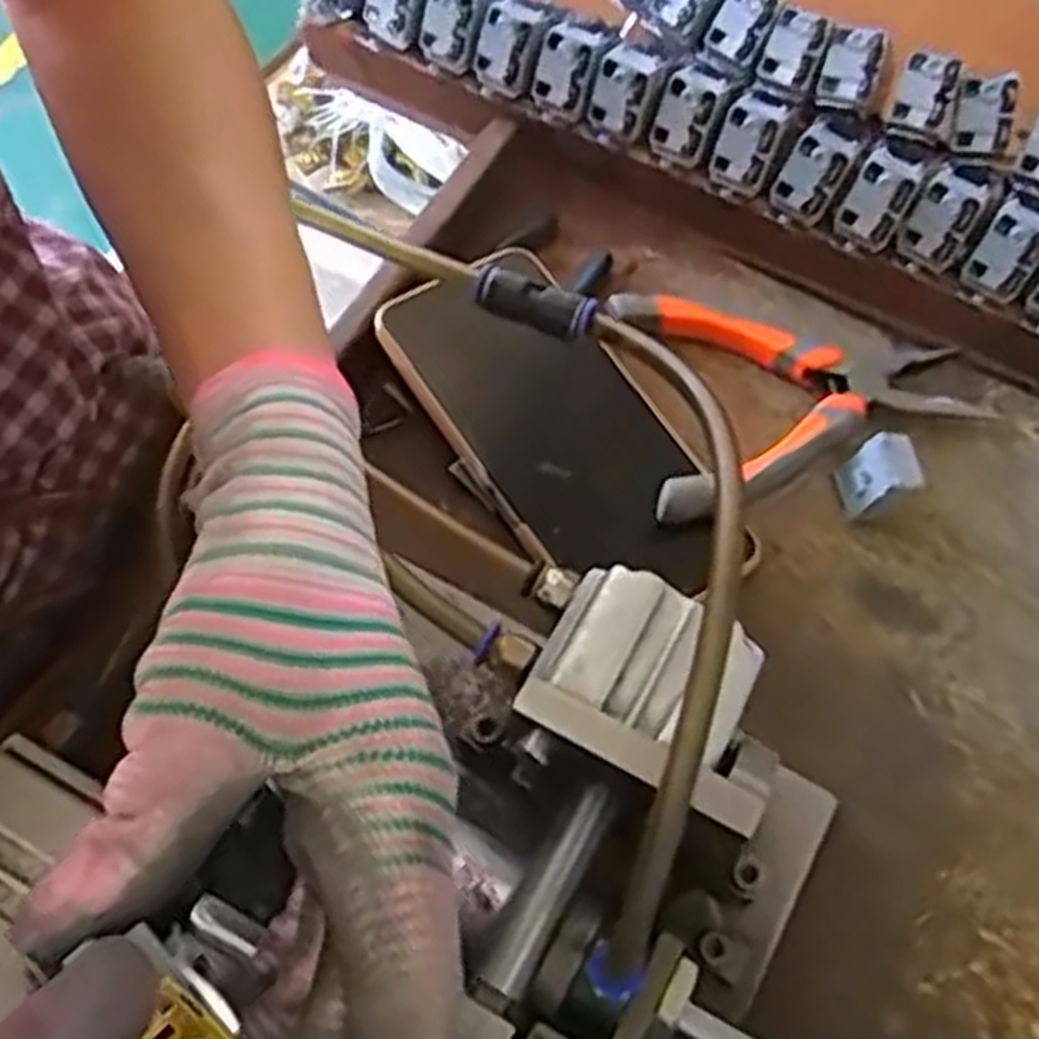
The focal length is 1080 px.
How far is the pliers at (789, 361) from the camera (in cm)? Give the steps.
Edge pixels: (607, 301), (992, 415)
Actual span parallel to the image plane: about 15.9 cm
Span in the image = sqrt((992 - 607)^2 + (415 - 301)^2) = 402 px
Depth = focal length * actual span / span in the image = 1080 * 15.9 / 402 = 42.7 cm
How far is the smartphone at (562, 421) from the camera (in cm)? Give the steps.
Edge pixels: (379, 310), (701, 591)
Actual span parallel to the image plane: about 16.2 cm
Span in the image = sqrt((701 - 379)^2 + (591 - 310)^2) = 427 px
Depth = focal length * actual span / span in the image = 1080 * 16.2 / 427 = 41.0 cm
